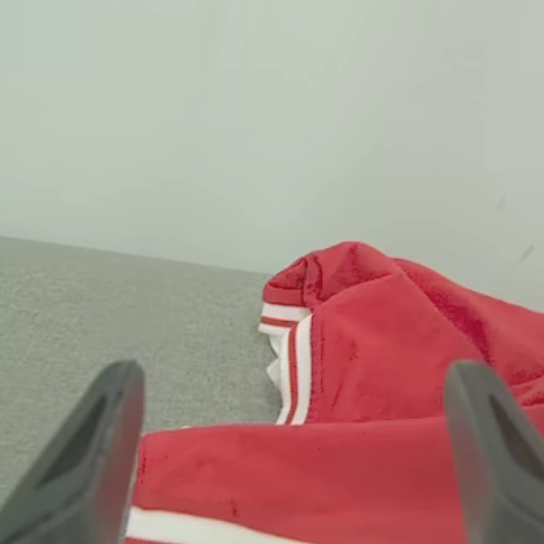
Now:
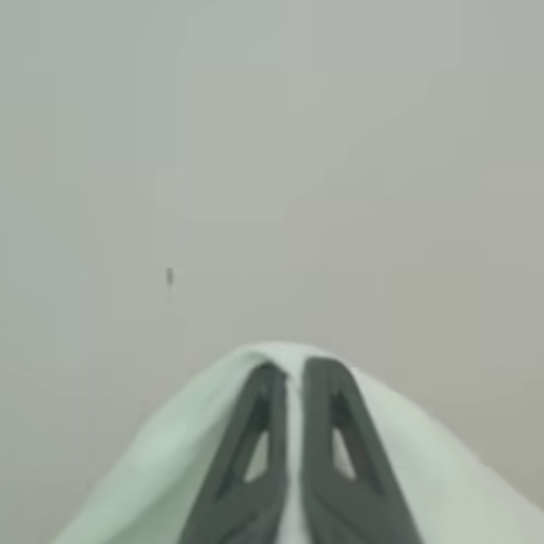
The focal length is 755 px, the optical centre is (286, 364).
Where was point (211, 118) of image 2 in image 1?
out of view
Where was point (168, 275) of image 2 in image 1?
out of view
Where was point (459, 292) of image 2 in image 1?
out of view
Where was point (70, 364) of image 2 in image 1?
out of view
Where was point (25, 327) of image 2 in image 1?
out of view
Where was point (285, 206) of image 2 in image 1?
out of view
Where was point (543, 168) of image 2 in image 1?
out of view
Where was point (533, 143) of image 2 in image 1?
out of view
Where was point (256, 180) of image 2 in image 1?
out of view
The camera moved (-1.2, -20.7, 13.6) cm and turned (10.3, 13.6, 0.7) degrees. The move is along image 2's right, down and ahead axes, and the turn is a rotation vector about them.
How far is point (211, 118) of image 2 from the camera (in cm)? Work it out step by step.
Same point in image 1: out of view, so can't triangulate
Estimated depth ≈ 36.1 cm
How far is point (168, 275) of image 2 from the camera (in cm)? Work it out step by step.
Same point in image 1: out of view, so can't triangulate
Estimated depth ≈ 37.8 cm
